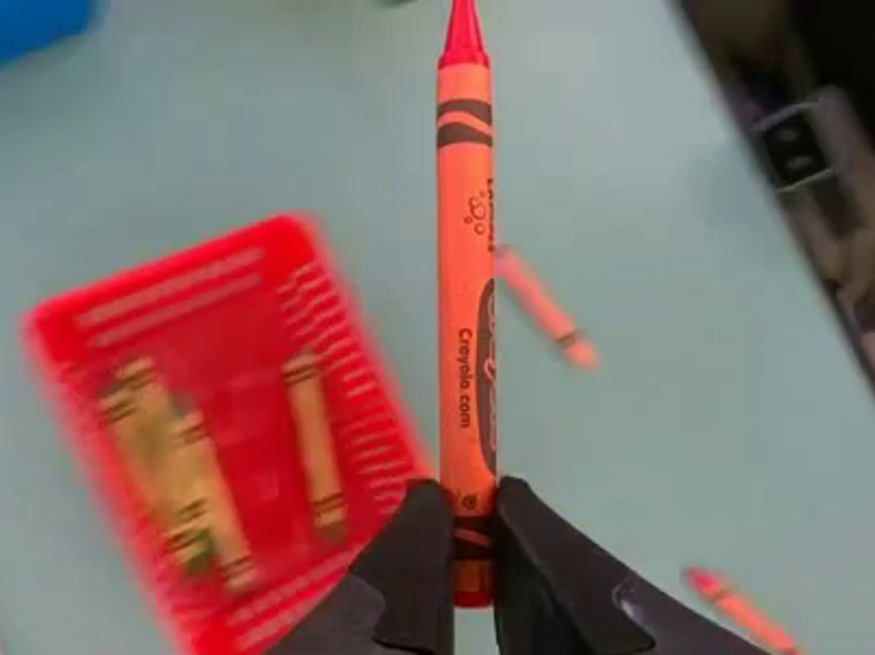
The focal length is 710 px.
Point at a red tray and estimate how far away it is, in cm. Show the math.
Position in the image: (238, 303)
Opposite edges: (104, 500), (381, 368)
Apparent size = √((381 - 104)² + (500 - 368)²) = 307 px
True size ≈ 12.9 cm
Distance = focal length × true size / apparent size = 710 × 12.9 / 307 = 29.8 cm
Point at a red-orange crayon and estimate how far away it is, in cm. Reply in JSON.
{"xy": [558, 325], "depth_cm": 37.6}
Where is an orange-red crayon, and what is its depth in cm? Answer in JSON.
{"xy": [466, 77], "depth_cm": 10.5}
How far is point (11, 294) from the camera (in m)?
0.297
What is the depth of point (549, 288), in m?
0.377
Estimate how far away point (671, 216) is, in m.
0.406
